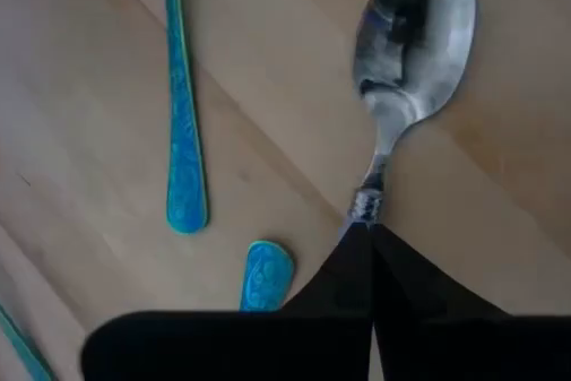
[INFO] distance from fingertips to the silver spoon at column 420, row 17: 0.073 m
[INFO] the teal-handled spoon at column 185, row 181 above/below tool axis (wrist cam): up: 0.004 m
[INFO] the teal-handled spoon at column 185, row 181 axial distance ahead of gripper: 0.044 m
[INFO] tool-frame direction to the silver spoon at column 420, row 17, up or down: up
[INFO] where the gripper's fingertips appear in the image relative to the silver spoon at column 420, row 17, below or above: below
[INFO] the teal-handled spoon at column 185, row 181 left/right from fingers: left: 0.074 m
